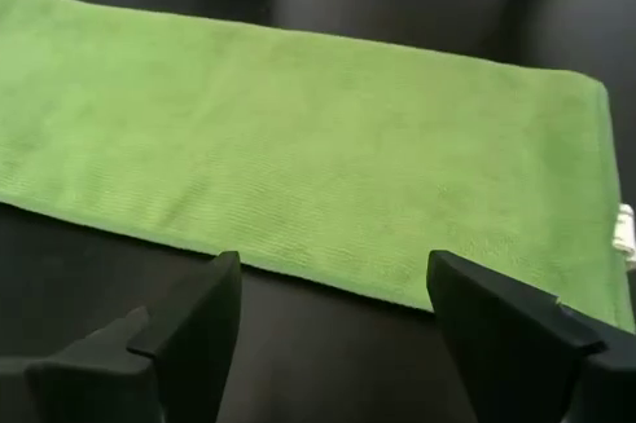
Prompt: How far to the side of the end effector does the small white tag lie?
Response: Right 14.0cm.

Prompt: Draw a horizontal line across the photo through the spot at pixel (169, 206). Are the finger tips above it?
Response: No.

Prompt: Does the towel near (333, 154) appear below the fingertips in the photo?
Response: No.

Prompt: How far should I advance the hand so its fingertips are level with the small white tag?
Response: 7.8cm.

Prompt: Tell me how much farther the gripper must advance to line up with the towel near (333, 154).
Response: 11.7cm.

